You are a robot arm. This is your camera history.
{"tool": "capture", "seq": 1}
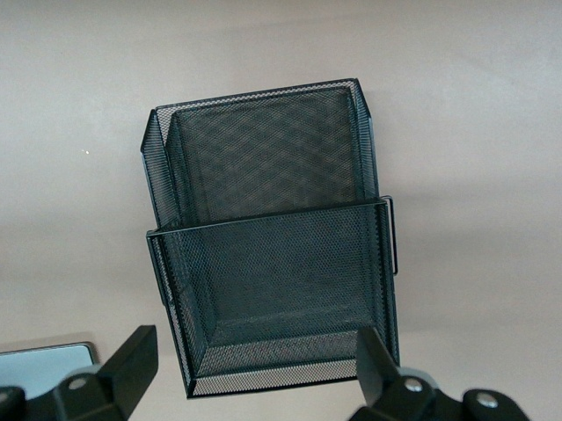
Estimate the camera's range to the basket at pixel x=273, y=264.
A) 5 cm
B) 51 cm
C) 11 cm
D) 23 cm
B

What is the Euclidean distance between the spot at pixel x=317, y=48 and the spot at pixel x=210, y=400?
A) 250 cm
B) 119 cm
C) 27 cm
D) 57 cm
D

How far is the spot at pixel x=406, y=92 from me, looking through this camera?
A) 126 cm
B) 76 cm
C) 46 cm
C

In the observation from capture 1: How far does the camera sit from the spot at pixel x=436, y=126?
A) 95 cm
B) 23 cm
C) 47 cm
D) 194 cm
C

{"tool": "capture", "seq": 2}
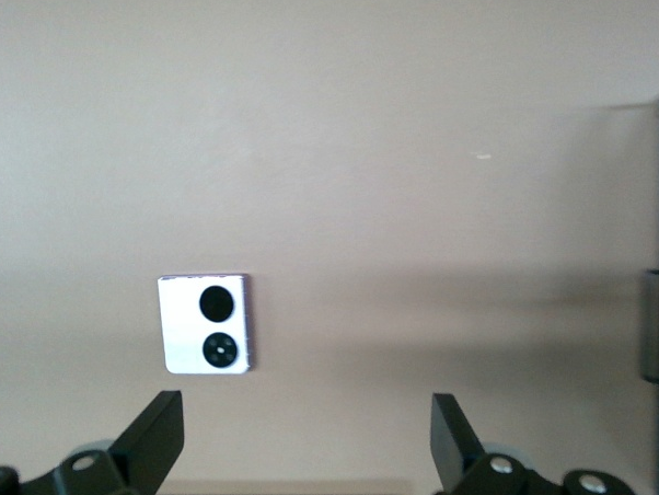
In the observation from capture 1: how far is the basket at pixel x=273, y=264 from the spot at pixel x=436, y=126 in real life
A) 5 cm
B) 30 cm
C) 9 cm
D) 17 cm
B

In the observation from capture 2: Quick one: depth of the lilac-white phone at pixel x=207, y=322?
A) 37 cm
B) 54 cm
A

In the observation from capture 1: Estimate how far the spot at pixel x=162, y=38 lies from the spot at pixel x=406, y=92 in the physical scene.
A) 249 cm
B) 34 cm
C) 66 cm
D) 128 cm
B

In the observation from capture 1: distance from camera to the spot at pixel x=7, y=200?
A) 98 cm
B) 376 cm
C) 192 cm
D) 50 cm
D

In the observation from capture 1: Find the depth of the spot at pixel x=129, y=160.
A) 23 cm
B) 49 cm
B

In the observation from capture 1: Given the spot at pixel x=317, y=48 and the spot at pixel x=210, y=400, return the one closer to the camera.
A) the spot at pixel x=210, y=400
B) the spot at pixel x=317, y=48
B

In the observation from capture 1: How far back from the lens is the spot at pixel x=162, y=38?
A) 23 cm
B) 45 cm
B

